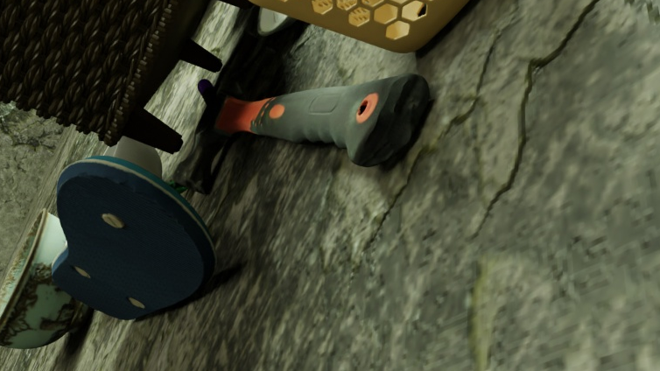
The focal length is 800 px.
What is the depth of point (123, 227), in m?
0.557
